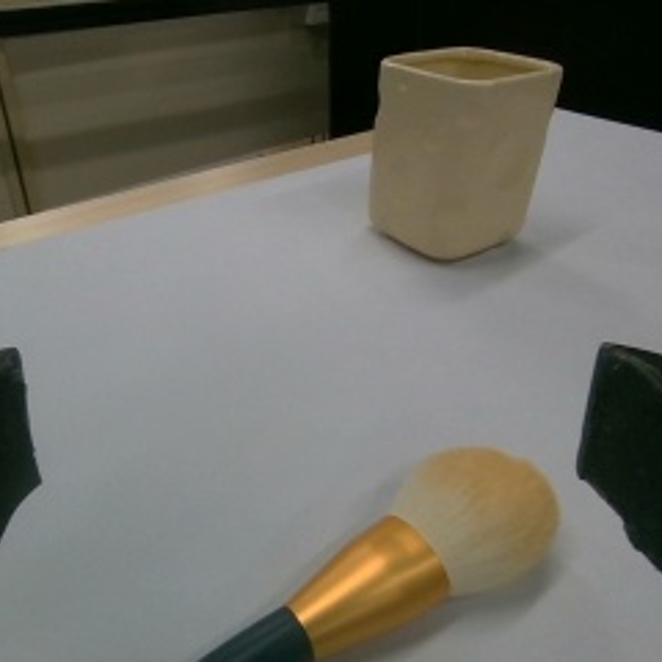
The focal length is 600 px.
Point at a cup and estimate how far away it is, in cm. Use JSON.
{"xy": [467, 97], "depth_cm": 31.1}
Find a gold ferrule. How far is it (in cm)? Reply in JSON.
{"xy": [382, 583], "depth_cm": 17.4}
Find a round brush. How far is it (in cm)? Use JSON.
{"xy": [462, 536], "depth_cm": 17.9}
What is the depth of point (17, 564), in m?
0.21
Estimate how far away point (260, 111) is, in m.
1.70
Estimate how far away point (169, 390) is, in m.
0.28
